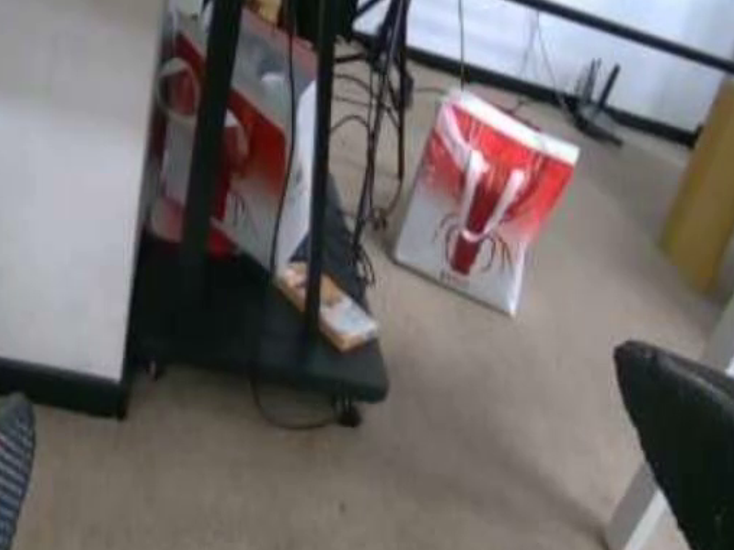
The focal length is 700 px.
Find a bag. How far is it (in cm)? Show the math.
Location: (490, 181)
Edges: (417, 174), (540, 225)
Size in pixels = √((540 - 417)² + (225 - 174)²) = 133 px
Actual size ≈ 26.0 cm
Distance from the camera = focal length × actual size / size in pixels = 700 × 26.0 / 133 = 136.8 cm
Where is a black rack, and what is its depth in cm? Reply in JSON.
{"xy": [216, 313], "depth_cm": 109.9}
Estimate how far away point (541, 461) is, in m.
1.191
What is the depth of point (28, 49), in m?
0.775
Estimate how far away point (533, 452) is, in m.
1.205
